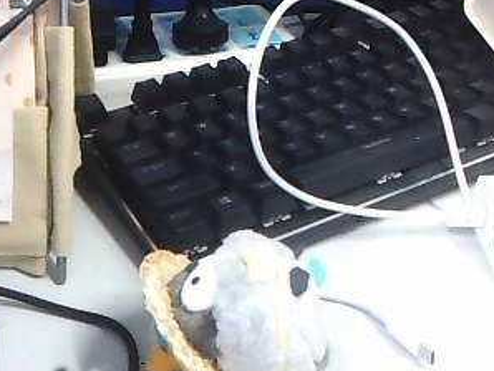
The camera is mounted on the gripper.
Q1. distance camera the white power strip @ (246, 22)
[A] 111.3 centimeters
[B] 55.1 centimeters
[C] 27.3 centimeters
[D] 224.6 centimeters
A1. B

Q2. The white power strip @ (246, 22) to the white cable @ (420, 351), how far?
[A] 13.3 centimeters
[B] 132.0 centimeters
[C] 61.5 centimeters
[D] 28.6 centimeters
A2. D

